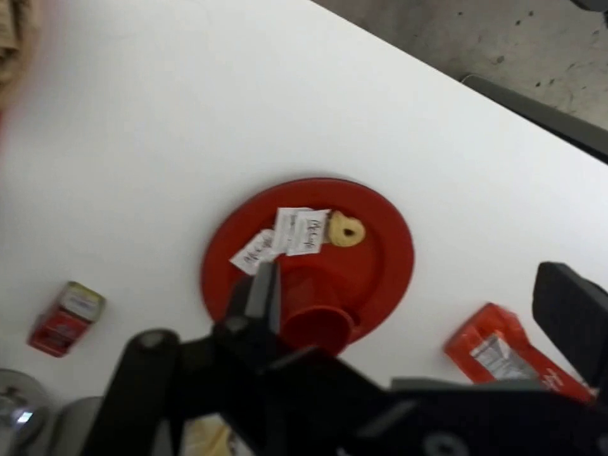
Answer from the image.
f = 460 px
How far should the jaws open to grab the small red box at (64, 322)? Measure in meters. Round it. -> 0.05 m
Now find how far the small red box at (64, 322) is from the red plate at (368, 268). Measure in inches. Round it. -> 14 in
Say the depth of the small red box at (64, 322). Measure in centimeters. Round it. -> 52 cm
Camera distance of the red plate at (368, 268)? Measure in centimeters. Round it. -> 60 cm
